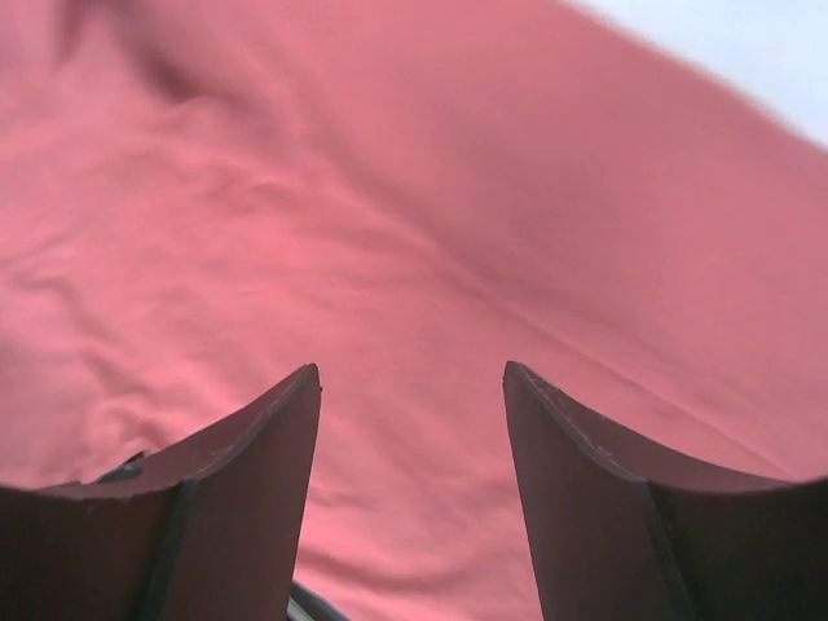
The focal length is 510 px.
Projected onto the approach axis, the distance from the fingertips to the cloth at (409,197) comes to 5 inches.
